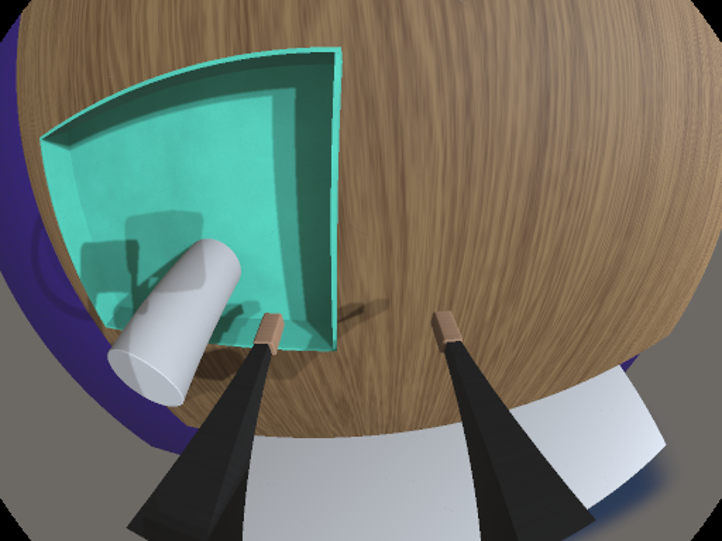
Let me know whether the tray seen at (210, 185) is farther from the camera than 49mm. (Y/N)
Y

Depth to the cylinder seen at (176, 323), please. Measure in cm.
8.8cm

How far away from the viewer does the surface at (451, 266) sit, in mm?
161mm

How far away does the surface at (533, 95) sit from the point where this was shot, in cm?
10.2cm

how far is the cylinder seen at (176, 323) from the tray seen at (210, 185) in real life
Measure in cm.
7.5cm

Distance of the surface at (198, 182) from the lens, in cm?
11.9cm

